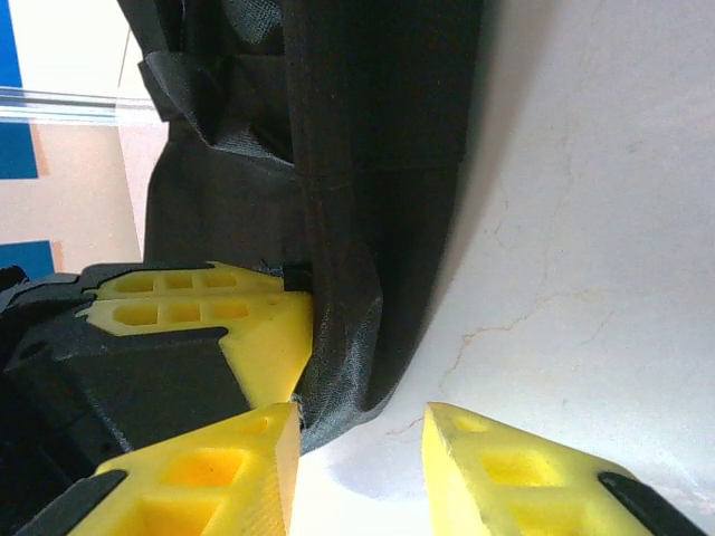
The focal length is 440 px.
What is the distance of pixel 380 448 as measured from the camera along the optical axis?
9.04 inches

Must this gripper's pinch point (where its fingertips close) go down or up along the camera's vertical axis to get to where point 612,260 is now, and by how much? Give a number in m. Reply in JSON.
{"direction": "up", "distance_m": 0.036}

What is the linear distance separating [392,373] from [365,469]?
9.1 cm

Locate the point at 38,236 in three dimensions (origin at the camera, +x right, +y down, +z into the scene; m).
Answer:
(-0.522, -0.053, 0.716)

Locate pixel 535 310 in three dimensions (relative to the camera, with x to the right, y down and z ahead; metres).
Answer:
(0.059, 0.014, 0.144)

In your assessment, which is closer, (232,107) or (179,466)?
(179,466)

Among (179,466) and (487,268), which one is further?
(487,268)

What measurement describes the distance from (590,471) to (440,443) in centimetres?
2.3

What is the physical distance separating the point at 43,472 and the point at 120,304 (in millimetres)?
44

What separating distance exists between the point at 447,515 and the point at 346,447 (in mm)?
198

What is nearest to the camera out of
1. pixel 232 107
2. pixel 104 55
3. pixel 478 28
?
pixel 478 28

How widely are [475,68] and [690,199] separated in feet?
0.26

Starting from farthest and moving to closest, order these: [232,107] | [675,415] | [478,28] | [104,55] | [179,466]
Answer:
[104,55] > [232,107] > [478,28] > [675,415] > [179,466]

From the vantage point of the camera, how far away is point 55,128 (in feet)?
2.49

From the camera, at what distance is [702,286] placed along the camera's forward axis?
10.5 centimetres

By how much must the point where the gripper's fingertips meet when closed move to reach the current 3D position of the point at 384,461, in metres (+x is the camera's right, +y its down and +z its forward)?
(0.014, 0.068, 0.135)

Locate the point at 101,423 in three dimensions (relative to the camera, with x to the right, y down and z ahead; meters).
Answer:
(-0.063, 0.039, 0.108)

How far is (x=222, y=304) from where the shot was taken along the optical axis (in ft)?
0.42

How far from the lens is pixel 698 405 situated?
0.11 meters

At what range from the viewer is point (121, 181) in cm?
79.9

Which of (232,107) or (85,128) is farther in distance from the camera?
(85,128)

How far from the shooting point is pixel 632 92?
0.366ft

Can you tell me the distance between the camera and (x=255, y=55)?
20.2 centimetres

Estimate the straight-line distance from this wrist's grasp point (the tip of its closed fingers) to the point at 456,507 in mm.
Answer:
31

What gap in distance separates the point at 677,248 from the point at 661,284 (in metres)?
0.01

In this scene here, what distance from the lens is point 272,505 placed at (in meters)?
0.07

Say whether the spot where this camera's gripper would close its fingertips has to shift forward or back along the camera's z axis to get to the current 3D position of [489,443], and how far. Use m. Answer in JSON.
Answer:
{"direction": "back", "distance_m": 0.022}
